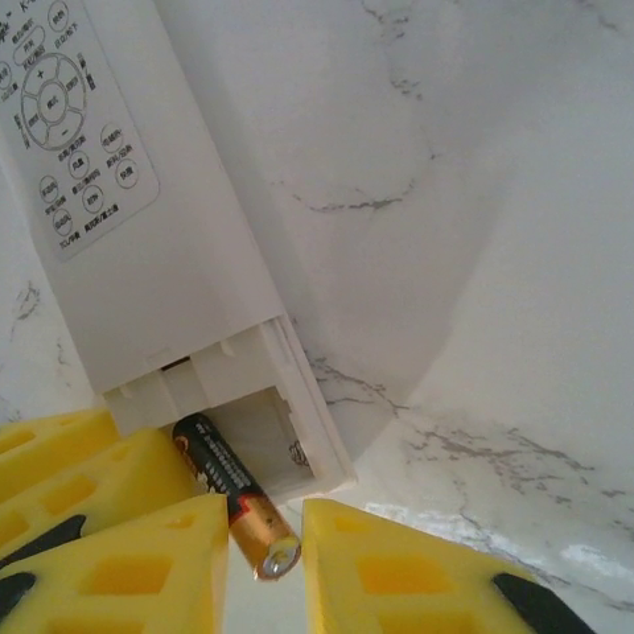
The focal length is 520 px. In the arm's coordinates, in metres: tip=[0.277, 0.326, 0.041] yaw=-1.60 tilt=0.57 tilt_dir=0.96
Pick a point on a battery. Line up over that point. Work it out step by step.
Battery: pixel (270, 544)
Where the gripper would land: (310, 479)
Gap right in the image ~ -0.003 m
Gap up in the image ~ -0.009 m
Image right, in the arm's axes = (cos(yaw), sin(yaw)) = (cos(-1.60), sin(-1.60)) = (-0.029, -1.000)
Image up, in the arm's axes = (-sin(yaw), cos(yaw)) = (1.000, -0.029)
Move = gap right * image right + gap up * image up = -0.003 * (-0.029, -1.000) + (-0.009) * (1.000, -0.029) = (-0.009, 0.003) m
Target = tip + move = (0.277, 0.326) + (-0.009, 0.003) = (0.268, 0.329) m
Length of the move = sqrt((-0.009)**2 + 0.003**2) = 0.009 m
Lined up before moving (within 0.02 m)? 0.009 < 0.02, so yes
